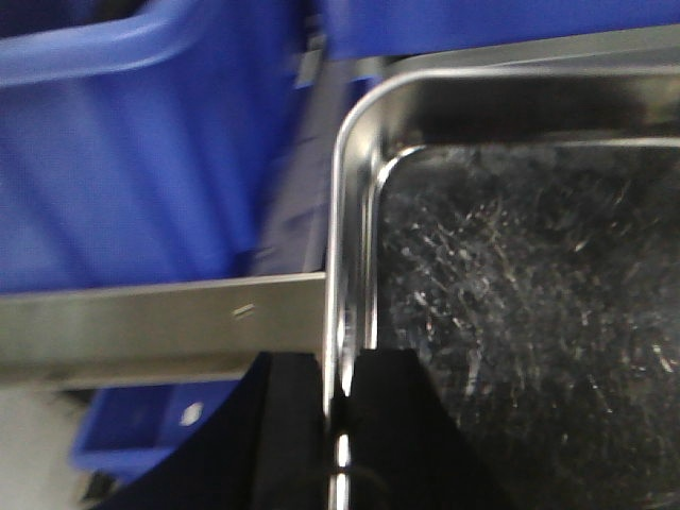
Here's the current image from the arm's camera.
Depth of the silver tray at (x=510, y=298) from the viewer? About 177 millimetres.
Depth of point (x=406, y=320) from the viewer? About 169 millimetres.
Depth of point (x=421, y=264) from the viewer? About 180 millimetres.
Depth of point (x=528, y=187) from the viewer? About 193 millimetres.
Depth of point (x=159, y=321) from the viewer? About 333 millimetres.
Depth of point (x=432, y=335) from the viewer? About 166 millimetres.
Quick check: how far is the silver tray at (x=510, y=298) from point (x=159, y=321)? About 231 millimetres.
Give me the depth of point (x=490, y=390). About 162 millimetres.
